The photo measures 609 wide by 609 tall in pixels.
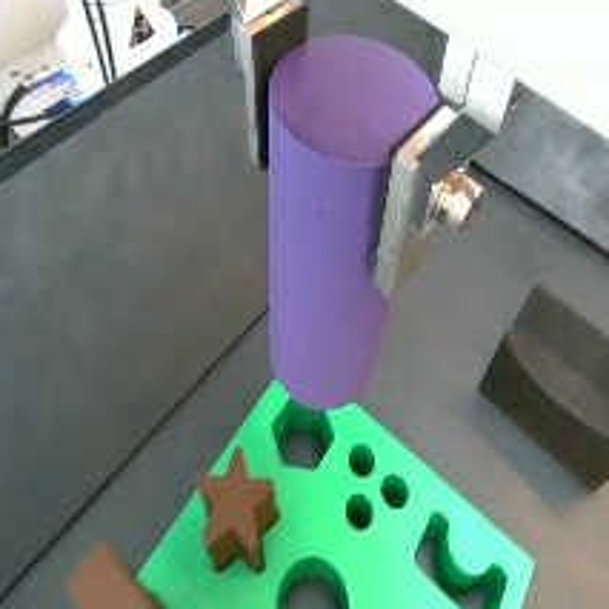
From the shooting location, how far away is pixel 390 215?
123 millimetres

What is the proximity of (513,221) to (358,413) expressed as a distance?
1.044 feet

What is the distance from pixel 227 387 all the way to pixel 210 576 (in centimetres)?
15.4

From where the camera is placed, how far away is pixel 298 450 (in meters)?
0.424

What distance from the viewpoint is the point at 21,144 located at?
0.376 metres

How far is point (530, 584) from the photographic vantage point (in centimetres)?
37.4

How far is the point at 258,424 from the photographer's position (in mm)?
384

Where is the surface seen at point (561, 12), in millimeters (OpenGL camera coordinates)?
(36, 31, -61)

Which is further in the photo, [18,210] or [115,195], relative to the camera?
[115,195]

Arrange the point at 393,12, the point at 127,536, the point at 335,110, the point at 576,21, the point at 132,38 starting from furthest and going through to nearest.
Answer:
the point at 393,12 > the point at 132,38 > the point at 127,536 > the point at 335,110 > the point at 576,21

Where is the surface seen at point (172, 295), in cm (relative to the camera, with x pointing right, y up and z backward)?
(-12.8, 0.6, -43.6)

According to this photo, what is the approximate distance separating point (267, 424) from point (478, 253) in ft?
1.031

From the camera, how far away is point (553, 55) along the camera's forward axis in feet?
0.213

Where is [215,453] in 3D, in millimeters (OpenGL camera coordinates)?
(-84, -105, -425)

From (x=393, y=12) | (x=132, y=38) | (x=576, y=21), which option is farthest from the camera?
(x=393, y=12)

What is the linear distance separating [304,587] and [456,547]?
124 mm

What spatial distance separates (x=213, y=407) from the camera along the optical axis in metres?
0.446

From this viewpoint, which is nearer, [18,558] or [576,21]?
[576,21]

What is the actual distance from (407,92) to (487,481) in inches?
13.88

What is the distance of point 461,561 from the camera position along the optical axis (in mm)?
335

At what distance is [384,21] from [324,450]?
0.418 m

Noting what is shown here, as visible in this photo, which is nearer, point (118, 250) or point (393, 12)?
point (118, 250)

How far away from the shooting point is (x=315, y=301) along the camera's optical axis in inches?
6.15
